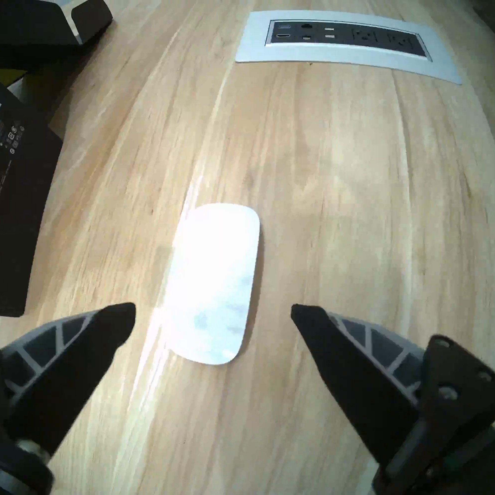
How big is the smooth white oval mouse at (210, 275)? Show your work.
Actual size ~ 11.2 cm
Edge pixels: (197, 361), (222, 203)
Size in pixels = sqrt((222 - 197)**2 + (361 - 203)**2) = 160 px
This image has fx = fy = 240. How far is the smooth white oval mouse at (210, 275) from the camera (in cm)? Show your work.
Depth = focal length * actual size / size in pixels = 240 * 11.2 / 160 = 16.8 cm
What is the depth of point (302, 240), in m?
0.167
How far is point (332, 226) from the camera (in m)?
0.165
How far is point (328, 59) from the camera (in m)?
0.217
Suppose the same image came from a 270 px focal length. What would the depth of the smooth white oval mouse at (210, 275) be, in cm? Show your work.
Depth = focal length * actual size / size in pixels = 270 * 11.2 / 160 = 18.9 cm
